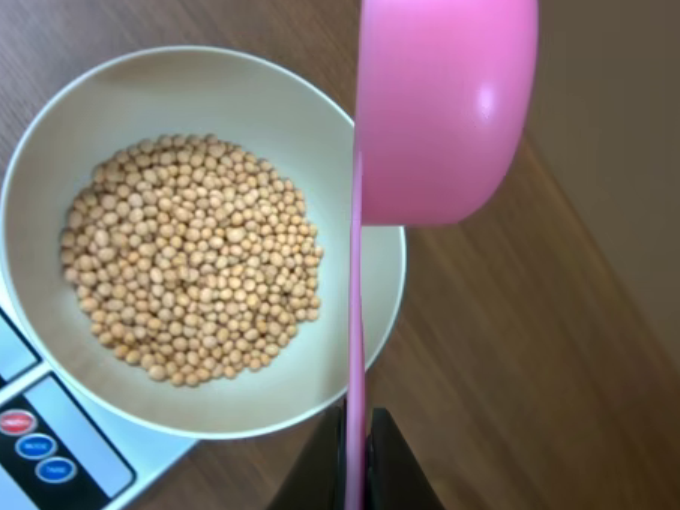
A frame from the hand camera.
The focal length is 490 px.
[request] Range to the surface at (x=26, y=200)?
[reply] 18.6 centimetres
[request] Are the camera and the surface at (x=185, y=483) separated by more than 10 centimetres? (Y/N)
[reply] Y
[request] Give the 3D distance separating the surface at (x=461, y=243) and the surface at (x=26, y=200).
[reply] 30.4 centimetres
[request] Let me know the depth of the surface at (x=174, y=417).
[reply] 19.1 centimetres
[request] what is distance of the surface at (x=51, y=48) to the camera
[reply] 28.8 centimetres
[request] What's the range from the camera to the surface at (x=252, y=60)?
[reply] 22.7 centimetres
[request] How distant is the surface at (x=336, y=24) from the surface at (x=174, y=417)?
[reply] 32.3 centimetres
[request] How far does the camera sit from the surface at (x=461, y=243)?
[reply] 39.8 centimetres
